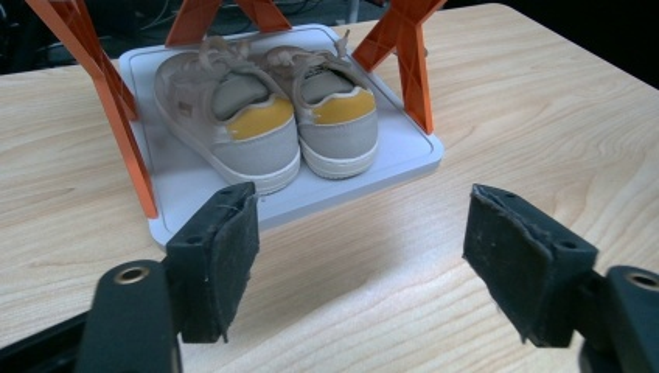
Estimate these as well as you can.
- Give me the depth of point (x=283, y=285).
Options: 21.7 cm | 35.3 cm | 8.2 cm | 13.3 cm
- 21.7 cm
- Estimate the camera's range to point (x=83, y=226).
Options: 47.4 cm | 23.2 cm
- 23.2 cm
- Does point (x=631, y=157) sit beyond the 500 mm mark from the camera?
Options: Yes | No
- No
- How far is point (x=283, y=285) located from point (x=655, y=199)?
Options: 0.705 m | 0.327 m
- 0.327 m
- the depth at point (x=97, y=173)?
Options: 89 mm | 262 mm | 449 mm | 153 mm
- 262 mm
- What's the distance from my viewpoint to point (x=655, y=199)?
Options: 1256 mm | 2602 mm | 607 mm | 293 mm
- 293 mm
